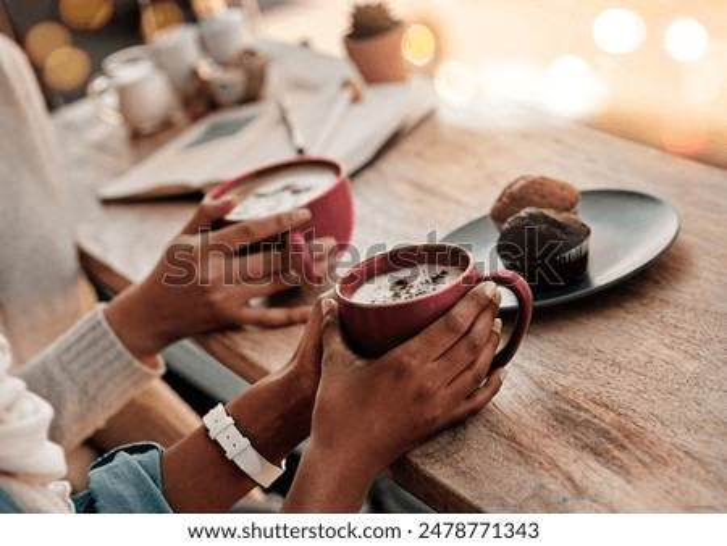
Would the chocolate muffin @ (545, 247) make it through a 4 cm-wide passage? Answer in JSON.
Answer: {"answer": false}
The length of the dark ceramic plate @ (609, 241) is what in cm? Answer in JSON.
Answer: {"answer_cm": 18.4}
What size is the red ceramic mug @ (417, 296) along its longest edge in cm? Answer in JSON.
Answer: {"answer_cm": 13.4}
